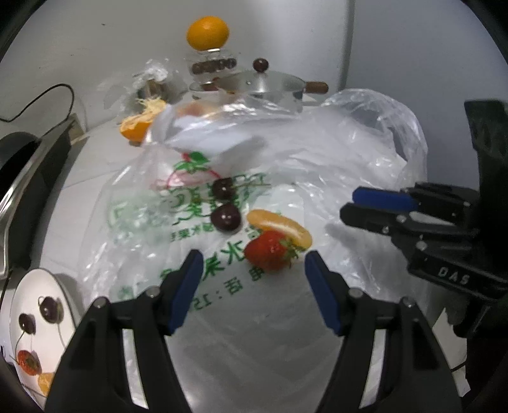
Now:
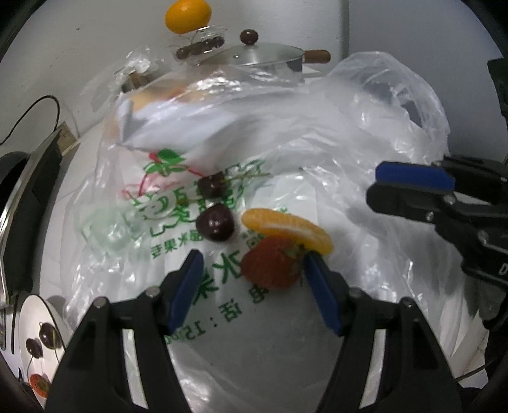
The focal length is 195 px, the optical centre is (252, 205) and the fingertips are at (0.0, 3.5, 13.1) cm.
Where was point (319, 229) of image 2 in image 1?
[304, 230]
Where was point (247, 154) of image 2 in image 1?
[252, 165]
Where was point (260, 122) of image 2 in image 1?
[266, 140]
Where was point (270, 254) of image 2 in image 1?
[267, 244]
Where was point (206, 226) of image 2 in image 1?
[219, 219]
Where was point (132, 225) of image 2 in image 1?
[155, 213]
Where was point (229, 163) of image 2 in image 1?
[237, 172]
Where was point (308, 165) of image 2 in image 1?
[300, 181]
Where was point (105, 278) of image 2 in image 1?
[126, 255]
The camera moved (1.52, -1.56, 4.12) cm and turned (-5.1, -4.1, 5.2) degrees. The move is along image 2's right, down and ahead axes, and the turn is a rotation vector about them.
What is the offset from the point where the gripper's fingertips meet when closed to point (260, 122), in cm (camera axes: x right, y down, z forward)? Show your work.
In image 1: (266, 140)
Lens distortion: small
Without the rotation = (266, 140) rotated by (5.1, 4.1, -5.2) degrees = (274, 118)
Disparity in x = 274 - 260 = 14 px
Pixels from centre = 274 - 252 = 22 px
Depth = (focal length · move right - pixels from centre · move ahead) / disparity = (195 · 1.52 - 22 · 4.12) / 14 = (296.4 - 90.64) / 14 = 205.76 / 14 = 14.7 cm
Right of the camera ≈ 0.6 cm
Down from the camera ≈ -6.6 cm
Offset = (right, down, depth) - fingertips = (0.6, -6.6, 14.7) - (0.0, 3.5, 13.1) = (0.6, -10.1, 1.6) cm
Between the fingers? no
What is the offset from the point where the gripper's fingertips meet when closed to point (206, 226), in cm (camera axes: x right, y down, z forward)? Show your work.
In image 1: (219, 219)
Lens distortion: small
Without the rotation = (219, 219) rotated by (5.1, 4.1, -5.2) degrees = (234, 204)
Disparity in x = 234 - 206 = 28 px
Pixels from centre = 234 - 252 = -18 px
Depth = (focal length · move right - pixels from centre · move ahead) / disparity = (195 · 1.52 - (-18) · 4.12) / 28 = (296.4 - (-74.16)) / 28 = 370.56 / 28 = 13.2 cm
Right of the camera = (x - centre x) · depth / focal length = (206 - 252) · 13.2 / 195 = -3.1 cm
Down from the camera = (y - centre y) · depth / focal length = (226 - 205) · 13.2 / 195 = 1.4 cm
Offset = (right, down, depth) - fingertips = (-3.1, 1.4, 13.2) - (0.0, 3.5, 13.1) = (-3.1, -2.1, 0.1) cm
Between the fingers? no
